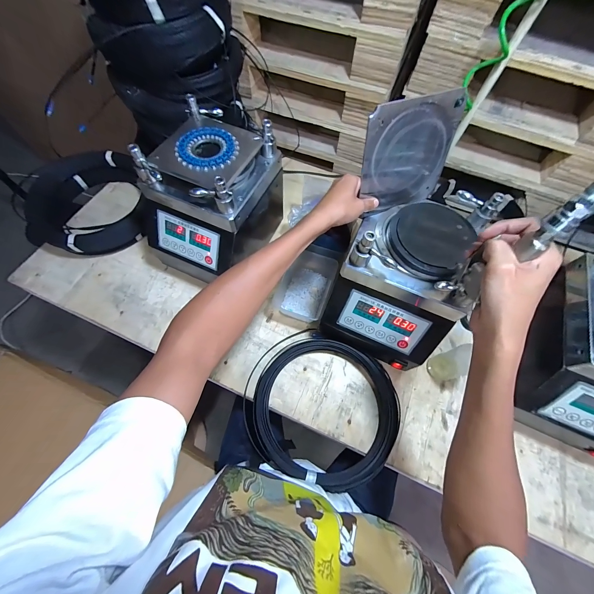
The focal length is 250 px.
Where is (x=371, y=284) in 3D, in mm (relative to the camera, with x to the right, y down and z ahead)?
(134, -22, 454)

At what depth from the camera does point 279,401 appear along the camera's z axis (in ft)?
1.829

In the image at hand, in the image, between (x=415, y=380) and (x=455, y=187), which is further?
(x=455, y=187)

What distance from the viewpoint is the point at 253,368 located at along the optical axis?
58.4cm

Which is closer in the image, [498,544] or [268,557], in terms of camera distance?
[268,557]

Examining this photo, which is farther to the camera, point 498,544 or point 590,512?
point 590,512

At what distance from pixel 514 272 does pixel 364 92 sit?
0.751 metres

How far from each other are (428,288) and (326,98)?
2.440 feet

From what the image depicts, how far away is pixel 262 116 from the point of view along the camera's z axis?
39.07 inches

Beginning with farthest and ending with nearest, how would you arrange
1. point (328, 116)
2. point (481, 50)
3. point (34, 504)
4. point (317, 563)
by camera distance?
1. point (328, 116)
2. point (481, 50)
3. point (317, 563)
4. point (34, 504)

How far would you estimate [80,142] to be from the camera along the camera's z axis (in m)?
1.031

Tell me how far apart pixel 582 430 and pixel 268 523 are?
22.53 inches

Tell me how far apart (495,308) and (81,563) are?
0.375 meters

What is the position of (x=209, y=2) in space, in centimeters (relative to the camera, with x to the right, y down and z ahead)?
(-19.7, -65.9, 56.4)

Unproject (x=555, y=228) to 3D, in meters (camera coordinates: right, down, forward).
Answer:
(0.240, -0.064, 0.234)

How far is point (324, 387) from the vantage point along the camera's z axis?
22.57 inches

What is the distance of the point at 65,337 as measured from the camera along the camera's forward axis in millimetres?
1259

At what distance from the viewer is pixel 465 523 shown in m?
0.288

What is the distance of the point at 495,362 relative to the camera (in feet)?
0.860

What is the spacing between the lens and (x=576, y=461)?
52.3 cm

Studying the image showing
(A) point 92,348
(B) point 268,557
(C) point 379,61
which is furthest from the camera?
(A) point 92,348

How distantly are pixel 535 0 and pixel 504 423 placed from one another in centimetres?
72.2

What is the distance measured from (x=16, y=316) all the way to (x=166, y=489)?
1770 millimetres
